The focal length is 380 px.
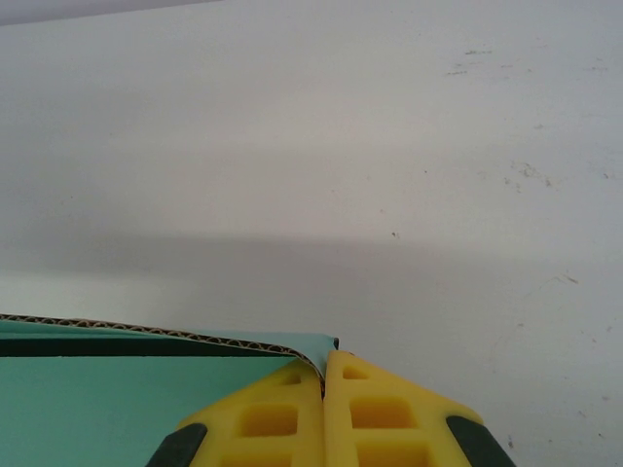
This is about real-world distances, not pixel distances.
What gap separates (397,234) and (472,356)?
0.276 feet

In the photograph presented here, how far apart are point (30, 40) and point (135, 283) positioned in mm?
431

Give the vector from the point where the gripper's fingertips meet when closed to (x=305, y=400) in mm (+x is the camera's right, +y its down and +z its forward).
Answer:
(-3, -4, -22)

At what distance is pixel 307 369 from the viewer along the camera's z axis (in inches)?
3.35

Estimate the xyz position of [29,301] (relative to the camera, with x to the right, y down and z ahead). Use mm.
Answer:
(-200, 48, 265)

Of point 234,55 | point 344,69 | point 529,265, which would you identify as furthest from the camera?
point 234,55

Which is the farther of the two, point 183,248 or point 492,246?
point 183,248

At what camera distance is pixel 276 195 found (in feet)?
0.916

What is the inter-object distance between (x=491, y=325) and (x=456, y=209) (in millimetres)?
78

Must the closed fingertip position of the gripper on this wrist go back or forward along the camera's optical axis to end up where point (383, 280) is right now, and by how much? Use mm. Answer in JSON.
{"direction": "forward", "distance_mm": 136}

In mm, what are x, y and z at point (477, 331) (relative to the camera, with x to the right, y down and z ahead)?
(89, 53, 205)

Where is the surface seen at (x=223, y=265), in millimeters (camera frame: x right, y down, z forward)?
(-60, 21, 254)

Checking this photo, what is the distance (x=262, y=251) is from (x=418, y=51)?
0.770 ft

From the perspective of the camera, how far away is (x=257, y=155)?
0.998 feet

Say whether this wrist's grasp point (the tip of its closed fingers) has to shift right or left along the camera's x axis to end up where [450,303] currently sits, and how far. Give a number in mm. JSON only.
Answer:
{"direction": "right", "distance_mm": 77}

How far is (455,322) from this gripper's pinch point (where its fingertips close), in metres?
0.140

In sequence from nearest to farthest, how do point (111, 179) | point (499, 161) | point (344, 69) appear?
1. point (499, 161)
2. point (111, 179)
3. point (344, 69)

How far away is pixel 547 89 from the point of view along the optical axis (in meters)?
0.289

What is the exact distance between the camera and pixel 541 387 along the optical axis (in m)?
0.186

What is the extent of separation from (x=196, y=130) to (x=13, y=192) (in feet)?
0.556

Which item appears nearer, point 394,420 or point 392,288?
point 394,420

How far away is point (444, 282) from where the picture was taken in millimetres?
223

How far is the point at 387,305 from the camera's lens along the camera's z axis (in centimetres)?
22.1

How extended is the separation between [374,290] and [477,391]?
0.075 m

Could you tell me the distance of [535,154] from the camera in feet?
0.853

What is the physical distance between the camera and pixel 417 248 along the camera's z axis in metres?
0.238

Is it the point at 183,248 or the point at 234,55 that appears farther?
the point at 234,55
